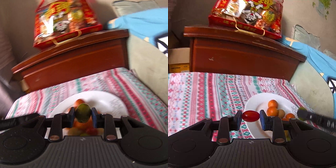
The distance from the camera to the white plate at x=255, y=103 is 264 millimetres.
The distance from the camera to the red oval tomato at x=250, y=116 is 135 millimetres.
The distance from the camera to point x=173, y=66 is 335 millimetres.
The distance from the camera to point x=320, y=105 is 321 millimetres.
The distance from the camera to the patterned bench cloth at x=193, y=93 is 231 millimetres.
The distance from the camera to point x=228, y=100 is 253 millimetres.
